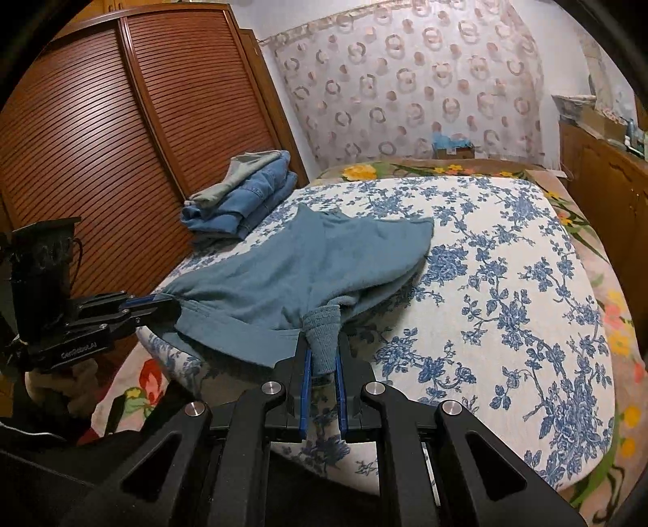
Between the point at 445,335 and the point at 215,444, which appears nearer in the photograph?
the point at 215,444

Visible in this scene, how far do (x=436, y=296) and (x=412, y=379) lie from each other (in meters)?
0.102

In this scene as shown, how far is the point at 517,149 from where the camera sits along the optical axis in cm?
130.1

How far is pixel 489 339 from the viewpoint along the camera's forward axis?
0.640 feet

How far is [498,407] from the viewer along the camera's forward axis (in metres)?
0.146

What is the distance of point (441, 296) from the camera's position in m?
0.253

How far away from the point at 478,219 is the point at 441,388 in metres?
0.287

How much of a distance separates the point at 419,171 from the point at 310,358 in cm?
137.6

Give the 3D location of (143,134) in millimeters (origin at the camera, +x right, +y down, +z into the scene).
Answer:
(-682, -553, 664)

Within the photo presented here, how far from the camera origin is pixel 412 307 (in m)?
0.257

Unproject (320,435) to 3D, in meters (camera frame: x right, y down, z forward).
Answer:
(-0.001, 0.132, 0.183)

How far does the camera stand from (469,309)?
0.229 m

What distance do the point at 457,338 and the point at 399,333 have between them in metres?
0.058

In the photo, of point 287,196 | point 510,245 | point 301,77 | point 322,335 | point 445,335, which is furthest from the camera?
point 301,77

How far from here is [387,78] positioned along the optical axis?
1.427 meters

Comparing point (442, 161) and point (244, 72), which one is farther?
point (442, 161)

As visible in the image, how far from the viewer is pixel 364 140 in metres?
1.874
